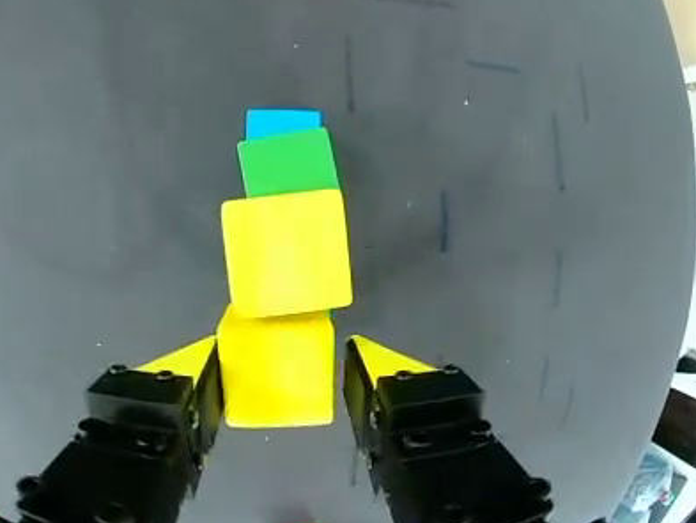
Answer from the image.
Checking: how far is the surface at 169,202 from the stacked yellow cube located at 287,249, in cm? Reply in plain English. It's about 10.7 cm.
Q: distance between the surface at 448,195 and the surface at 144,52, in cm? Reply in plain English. ~17.5 cm
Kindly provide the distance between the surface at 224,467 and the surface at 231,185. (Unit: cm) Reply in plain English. Straight line: 16.2 cm.
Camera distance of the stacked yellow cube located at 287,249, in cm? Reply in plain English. I'd estimate 8.8 cm.
